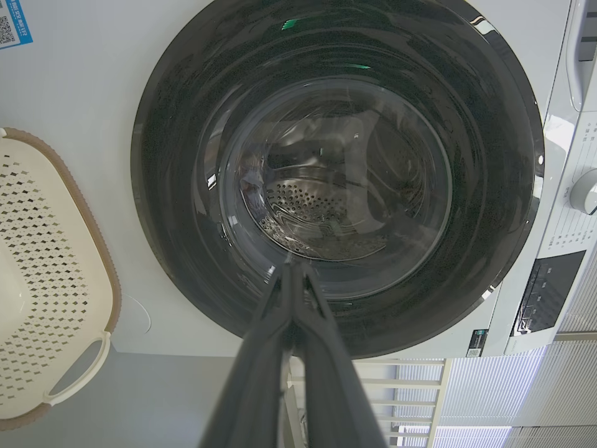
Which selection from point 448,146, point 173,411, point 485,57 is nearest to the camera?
point 485,57

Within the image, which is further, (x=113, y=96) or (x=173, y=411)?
(x=173, y=411)

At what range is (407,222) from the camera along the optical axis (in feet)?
1.282

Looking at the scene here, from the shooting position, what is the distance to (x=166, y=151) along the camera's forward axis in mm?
328

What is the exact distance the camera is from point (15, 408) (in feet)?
0.994

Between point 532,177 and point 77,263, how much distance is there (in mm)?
560

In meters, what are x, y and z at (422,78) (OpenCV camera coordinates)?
(0.119, -0.141, 0.288)

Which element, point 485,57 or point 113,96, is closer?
point 485,57

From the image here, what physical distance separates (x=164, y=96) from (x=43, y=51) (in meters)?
0.159

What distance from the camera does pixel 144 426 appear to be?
67.8 centimetres

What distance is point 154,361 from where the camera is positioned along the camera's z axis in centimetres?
72.7

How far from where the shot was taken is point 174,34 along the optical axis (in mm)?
290

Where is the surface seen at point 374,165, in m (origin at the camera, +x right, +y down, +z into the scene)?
(0.093, -0.072, 0.373)

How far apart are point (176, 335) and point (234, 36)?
1.539 ft

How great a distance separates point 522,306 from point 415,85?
1.091ft

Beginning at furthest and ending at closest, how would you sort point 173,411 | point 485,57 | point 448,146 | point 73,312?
point 173,411, point 73,312, point 448,146, point 485,57

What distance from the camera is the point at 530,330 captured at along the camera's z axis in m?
0.427

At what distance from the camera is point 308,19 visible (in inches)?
10.19

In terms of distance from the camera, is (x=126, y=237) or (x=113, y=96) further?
(x=126, y=237)

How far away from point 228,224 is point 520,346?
457mm

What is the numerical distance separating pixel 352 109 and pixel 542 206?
24.7 cm

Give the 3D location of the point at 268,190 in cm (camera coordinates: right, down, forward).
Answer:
(-4.2, -4.6, 40.9)

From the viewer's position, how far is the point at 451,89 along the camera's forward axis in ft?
0.941
